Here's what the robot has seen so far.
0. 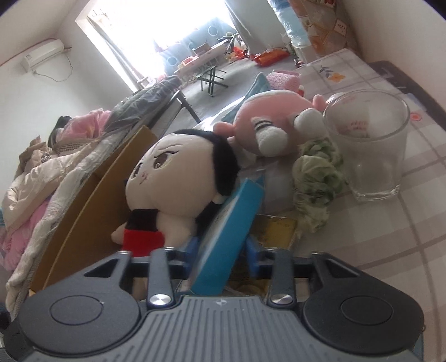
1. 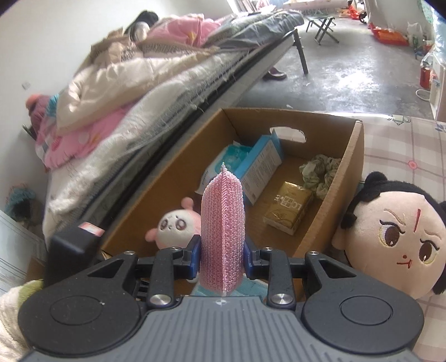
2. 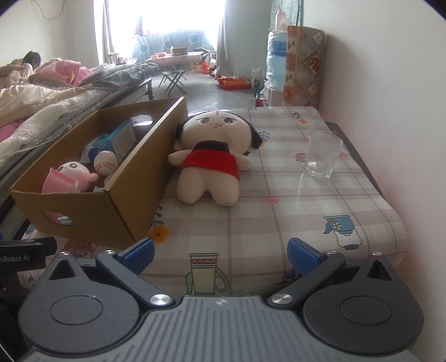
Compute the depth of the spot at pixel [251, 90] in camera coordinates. 2.29 meters
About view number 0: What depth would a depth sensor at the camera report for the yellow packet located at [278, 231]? 0.16 meters
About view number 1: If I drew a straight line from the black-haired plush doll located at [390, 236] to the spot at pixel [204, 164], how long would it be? 0.34 meters
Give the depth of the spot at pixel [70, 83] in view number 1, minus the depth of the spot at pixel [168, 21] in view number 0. -2.09 meters
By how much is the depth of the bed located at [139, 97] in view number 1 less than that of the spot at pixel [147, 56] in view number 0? 2.44 meters
